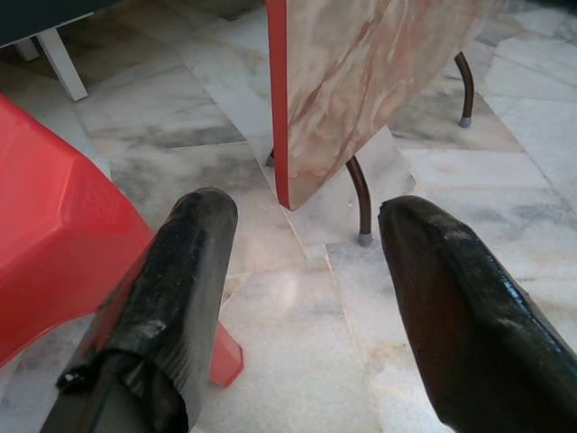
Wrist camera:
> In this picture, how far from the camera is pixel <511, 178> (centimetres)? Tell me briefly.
About 83.0 cm.
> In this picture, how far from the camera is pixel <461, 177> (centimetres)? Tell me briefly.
About 82.3 cm.
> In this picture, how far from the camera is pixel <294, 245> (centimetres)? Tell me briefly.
About 69.6 cm.
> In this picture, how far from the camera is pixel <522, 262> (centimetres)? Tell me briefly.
About 70.0 cm.
